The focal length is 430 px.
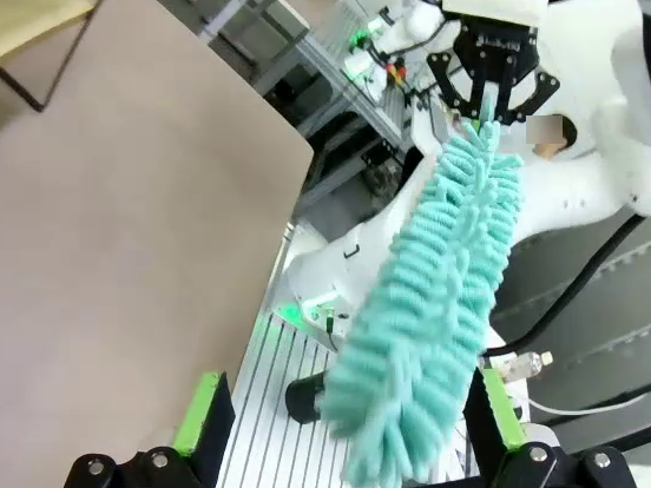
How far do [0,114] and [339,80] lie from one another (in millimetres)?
1504

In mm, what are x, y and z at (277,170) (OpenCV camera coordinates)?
(-83, -128, 733)

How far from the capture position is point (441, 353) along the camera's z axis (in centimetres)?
20.2

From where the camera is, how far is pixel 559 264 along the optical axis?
2.837 meters

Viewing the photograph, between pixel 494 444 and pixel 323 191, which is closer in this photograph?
pixel 494 444

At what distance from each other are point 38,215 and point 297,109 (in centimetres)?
237.7

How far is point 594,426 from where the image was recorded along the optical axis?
1976mm

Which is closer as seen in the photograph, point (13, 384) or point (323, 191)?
point (13, 384)

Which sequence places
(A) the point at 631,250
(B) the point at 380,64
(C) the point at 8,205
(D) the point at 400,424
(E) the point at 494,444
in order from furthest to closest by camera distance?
1. (A) the point at 631,250
2. (B) the point at 380,64
3. (C) the point at 8,205
4. (D) the point at 400,424
5. (E) the point at 494,444

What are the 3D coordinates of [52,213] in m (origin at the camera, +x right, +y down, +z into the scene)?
(-0.291, -0.034, 0.390)

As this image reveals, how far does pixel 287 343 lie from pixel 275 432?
168 millimetres

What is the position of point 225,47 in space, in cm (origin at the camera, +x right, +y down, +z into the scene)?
(-59.4, -117.9, 233.2)

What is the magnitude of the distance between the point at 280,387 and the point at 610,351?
2.371m

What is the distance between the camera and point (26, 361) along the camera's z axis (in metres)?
0.309

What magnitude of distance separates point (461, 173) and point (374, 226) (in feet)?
1.478

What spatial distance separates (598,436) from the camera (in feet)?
6.286

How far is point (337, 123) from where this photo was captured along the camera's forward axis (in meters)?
2.222

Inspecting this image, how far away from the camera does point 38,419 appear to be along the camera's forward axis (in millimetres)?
293

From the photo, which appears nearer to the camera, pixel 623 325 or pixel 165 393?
pixel 165 393

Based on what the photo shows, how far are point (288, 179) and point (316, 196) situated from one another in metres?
1.384

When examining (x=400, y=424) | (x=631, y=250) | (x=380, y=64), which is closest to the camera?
(x=400, y=424)

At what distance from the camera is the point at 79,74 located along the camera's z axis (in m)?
0.487

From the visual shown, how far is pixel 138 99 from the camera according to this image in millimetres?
555
